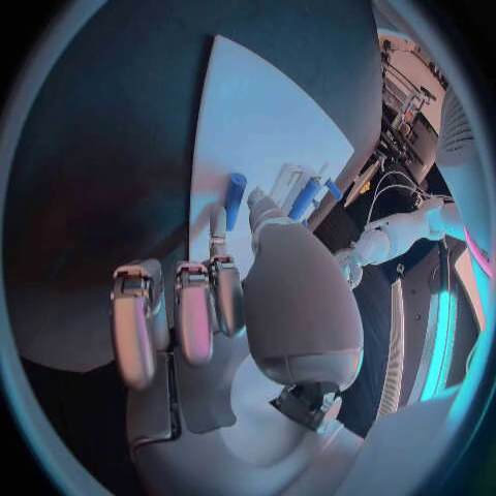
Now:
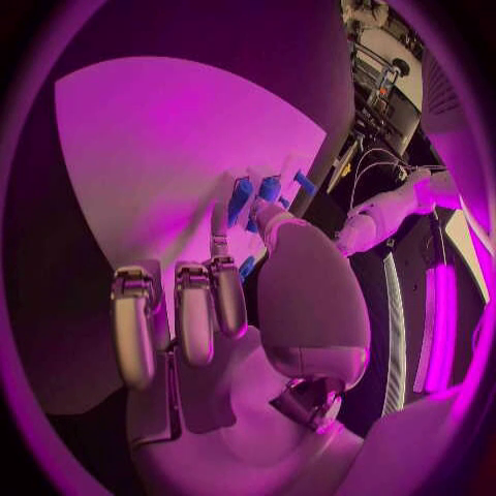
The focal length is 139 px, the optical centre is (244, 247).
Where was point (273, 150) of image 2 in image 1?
[317, 155]
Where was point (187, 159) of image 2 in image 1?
[270, 144]
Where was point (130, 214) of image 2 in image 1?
[223, 170]
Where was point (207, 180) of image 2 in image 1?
[275, 165]
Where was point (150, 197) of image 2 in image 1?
[240, 163]
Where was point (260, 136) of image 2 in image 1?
[313, 143]
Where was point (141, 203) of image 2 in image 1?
[233, 164]
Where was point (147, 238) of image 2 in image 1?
[224, 196]
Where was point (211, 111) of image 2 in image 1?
[292, 115]
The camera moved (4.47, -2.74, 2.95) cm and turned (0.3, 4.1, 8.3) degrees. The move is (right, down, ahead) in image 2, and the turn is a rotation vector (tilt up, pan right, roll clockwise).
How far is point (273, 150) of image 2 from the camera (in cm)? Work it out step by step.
Same point in image 1: (317, 155)
Lens distortion: too large to triangulate
Estimated depth ≈ 15.3 cm
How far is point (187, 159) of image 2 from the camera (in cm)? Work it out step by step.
Same point in image 1: (270, 144)
Lens distortion: too large to triangulate
Estimated depth ≈ 8.6 cm
